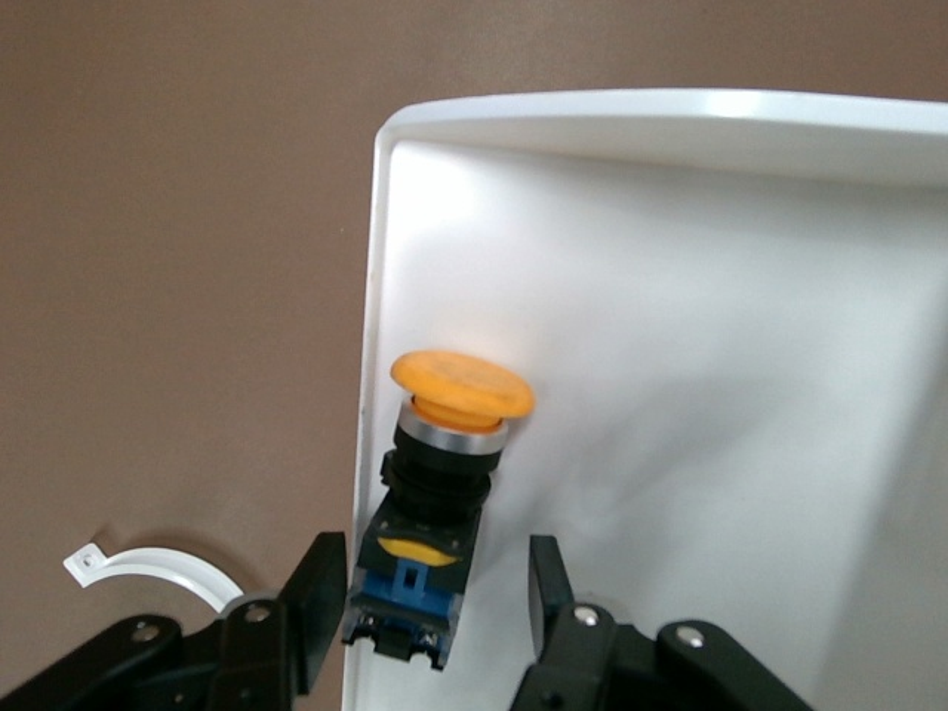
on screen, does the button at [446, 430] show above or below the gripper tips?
above
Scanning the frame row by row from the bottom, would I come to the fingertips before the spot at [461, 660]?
no
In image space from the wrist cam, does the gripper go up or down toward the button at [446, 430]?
up
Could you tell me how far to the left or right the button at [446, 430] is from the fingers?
0.1 in right
